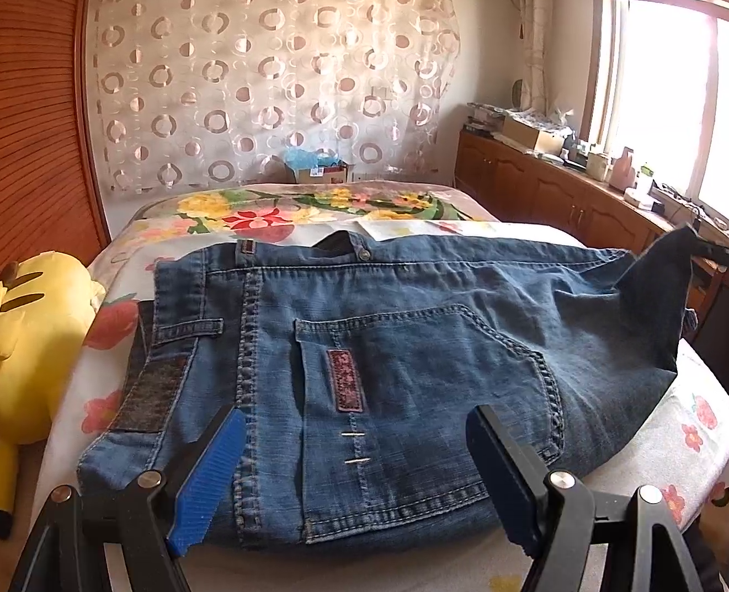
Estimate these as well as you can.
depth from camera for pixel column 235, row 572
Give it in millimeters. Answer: 111 millimetres.
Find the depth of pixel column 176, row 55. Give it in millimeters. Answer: 1290 millimetres.
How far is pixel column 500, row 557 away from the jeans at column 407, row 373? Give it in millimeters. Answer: 119 millimetres.
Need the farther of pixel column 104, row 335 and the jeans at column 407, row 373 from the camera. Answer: Pixel column 104, row 335.
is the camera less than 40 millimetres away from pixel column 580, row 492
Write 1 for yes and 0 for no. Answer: 0
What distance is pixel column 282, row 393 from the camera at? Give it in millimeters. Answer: 179 millimetres.
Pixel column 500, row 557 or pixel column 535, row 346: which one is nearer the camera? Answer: Pixel column 500, row 557.
